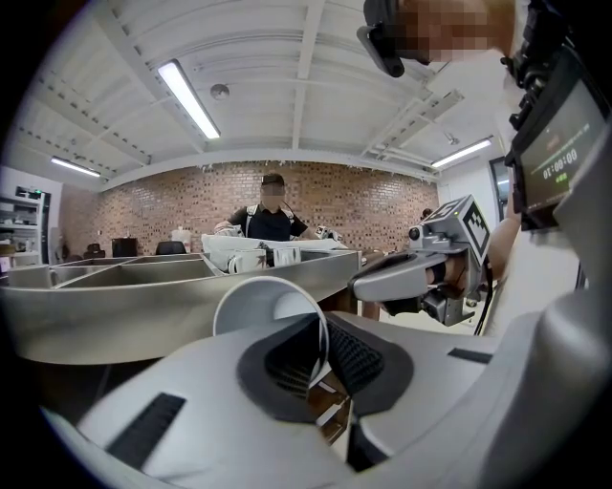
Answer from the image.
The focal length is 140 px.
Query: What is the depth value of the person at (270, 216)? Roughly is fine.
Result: 39 in.
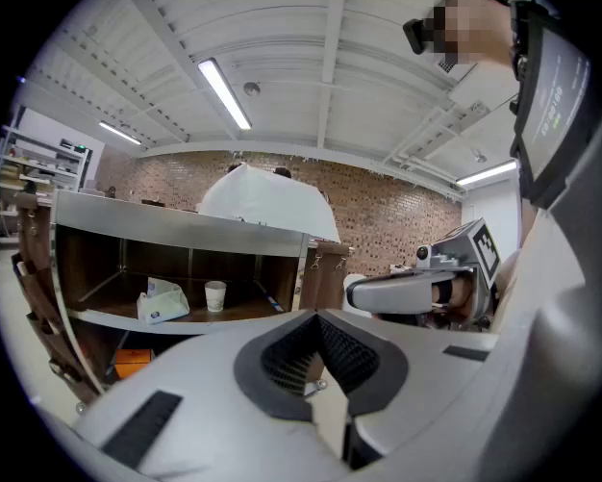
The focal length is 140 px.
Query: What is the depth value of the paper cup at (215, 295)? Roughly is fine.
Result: 17 in.
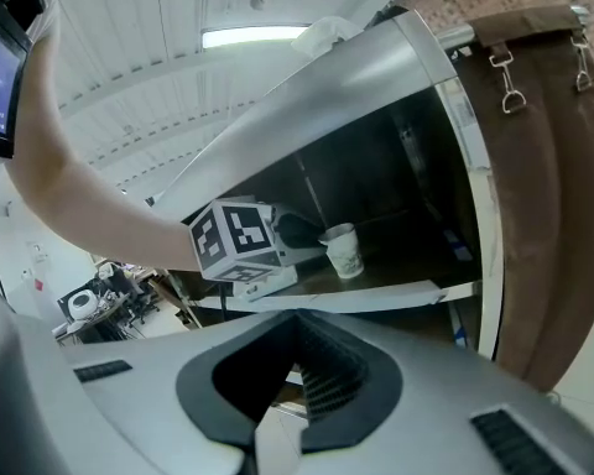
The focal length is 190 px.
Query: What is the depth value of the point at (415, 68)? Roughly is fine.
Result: 4 in.
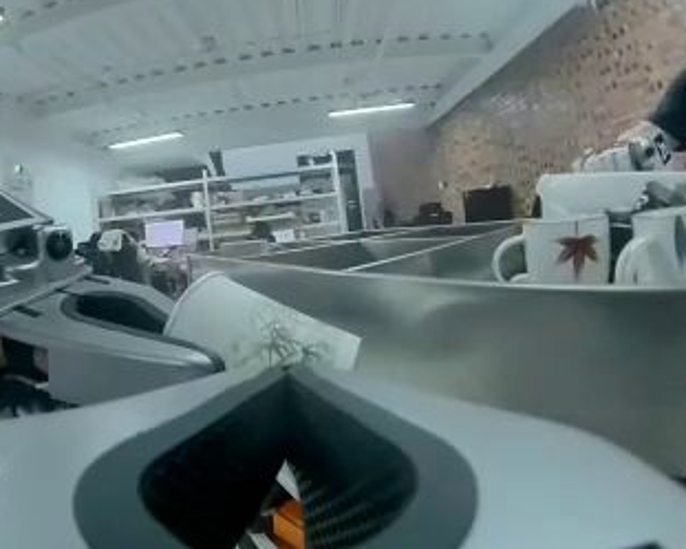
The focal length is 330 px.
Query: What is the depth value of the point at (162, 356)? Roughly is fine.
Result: 5 in.
